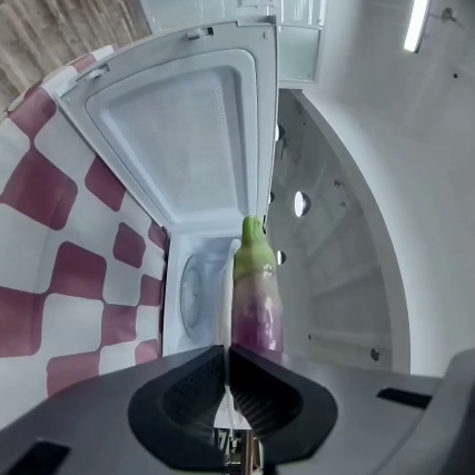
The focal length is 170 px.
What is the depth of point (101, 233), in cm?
22.3
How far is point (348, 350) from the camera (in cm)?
293.2
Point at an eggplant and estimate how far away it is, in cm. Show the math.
Pixel: (255, 295)
Endpoints: (233, 284), (277, 284)
Span in pixels = 277 - 233 = 44 px
True span ~ 3.1 cm
Depth = focal length * true span / span in pixels = 170 * 3.1 / 44 = 12.0 cm
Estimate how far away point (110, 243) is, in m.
0.242
